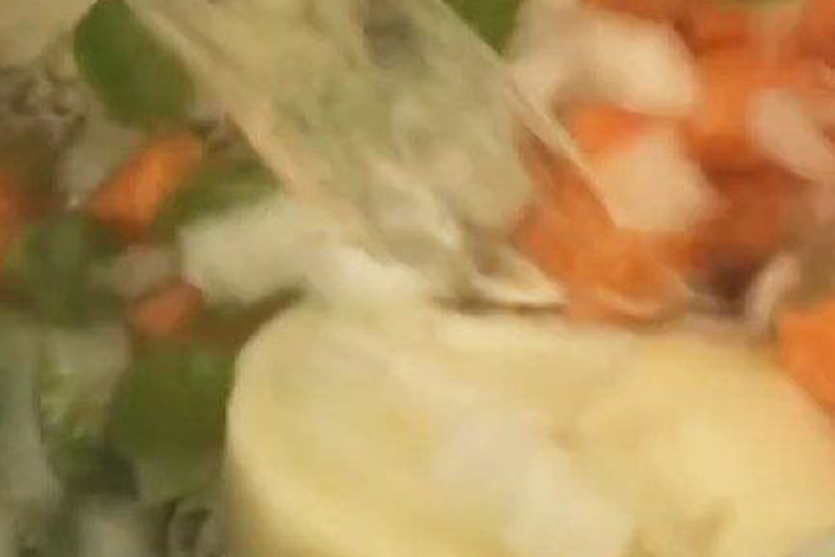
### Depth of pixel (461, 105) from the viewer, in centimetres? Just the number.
46.6

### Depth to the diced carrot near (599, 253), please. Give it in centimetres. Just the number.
45.6

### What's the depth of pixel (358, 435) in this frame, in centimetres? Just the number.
42.9

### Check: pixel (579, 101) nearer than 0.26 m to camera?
no

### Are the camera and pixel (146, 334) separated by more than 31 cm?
yes

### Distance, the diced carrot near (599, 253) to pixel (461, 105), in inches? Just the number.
1.0

